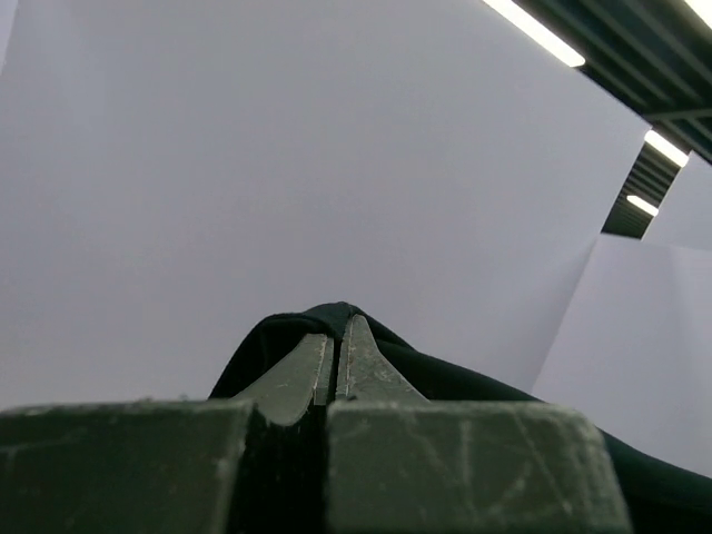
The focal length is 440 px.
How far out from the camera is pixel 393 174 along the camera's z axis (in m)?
0.814

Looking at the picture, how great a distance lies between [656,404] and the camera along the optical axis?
0.858m

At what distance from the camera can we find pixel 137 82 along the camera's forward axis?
642 mm

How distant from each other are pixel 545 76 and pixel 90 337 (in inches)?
38.63

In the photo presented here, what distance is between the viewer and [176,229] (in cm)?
71.9

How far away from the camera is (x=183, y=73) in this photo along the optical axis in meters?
0.656

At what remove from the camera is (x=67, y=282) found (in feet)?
2.254

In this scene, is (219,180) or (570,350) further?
(570,350)

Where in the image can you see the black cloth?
(467, 384)

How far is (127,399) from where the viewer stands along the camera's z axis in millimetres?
774

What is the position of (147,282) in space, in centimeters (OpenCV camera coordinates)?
(-35.5, 1.5, 72.7)

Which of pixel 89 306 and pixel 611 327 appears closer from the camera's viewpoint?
pixel 89 306

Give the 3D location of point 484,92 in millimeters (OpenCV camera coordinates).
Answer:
(241, -346, 831)

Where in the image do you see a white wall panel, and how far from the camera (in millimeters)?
(278, 167), 742 millimeters

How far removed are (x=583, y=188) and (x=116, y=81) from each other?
95.0 centimetres

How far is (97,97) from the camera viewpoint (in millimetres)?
631

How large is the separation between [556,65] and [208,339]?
872 millimetres

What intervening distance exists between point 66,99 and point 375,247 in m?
0.546
